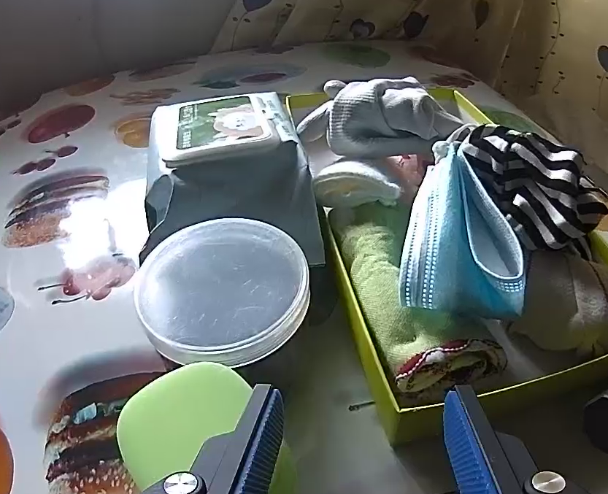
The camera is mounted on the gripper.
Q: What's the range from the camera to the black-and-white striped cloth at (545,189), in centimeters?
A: 18.0 centimeters
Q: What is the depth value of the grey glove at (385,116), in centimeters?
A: 23.7 centimeters
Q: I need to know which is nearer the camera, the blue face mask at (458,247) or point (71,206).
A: The blue face mask at (458,247)
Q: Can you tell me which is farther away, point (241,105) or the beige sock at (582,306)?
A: Point (241,105)
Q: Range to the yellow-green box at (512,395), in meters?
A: 0.160 meters
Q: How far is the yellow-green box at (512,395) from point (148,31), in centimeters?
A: 63.7 centimeters
